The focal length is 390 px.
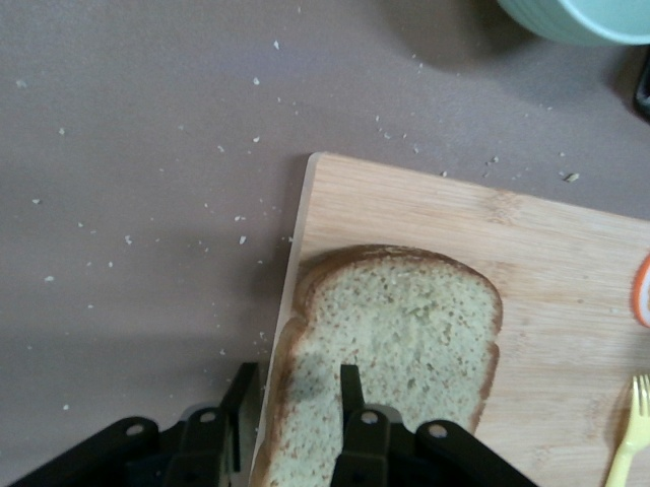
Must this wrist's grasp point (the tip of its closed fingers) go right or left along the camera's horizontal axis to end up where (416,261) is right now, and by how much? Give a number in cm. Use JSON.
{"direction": "right", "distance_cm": 4.9}

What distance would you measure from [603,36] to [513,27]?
59 mm

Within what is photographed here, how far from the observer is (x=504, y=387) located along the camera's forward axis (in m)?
0.223

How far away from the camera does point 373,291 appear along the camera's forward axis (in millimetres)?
167

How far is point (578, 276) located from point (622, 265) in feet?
0.102

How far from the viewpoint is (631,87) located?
0.215 meters

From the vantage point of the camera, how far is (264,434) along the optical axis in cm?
18.3

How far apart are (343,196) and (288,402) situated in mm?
93

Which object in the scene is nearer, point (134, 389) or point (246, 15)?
point (246, 15)

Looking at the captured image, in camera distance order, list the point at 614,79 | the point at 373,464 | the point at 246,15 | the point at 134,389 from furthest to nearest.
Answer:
the point at 614,79, the point at 134,389, the point at 246,15, the point at 373,464

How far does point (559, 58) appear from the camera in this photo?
19.9 cm

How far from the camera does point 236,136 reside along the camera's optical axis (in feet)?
0.550

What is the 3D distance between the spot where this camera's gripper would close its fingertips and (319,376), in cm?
1.0

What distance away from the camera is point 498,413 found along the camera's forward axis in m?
0.227

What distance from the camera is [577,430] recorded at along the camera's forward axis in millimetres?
247

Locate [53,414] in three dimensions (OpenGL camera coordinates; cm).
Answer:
(-12.2, -7.6, -17.3)

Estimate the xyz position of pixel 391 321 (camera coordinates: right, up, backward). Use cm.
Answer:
(2.8, -3.3, -17.3)

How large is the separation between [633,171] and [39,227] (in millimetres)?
307

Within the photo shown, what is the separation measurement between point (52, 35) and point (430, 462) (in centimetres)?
19.0

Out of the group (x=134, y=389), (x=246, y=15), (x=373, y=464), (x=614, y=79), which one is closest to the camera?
(x=373, y=464)

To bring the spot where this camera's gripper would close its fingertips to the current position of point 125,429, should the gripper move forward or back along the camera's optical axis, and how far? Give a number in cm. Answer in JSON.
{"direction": "back", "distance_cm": 5.7}

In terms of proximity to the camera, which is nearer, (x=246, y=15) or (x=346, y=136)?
(x=246, y=15)

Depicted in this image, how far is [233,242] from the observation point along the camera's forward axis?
0.178 meters

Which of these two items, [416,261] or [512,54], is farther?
[512,54]

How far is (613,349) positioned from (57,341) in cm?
30.1

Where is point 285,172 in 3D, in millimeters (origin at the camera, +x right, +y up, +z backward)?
(-19, 32, -177)

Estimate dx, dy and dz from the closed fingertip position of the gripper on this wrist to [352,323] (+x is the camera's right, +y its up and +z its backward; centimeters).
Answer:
(2.2, 2.6, -0.4)
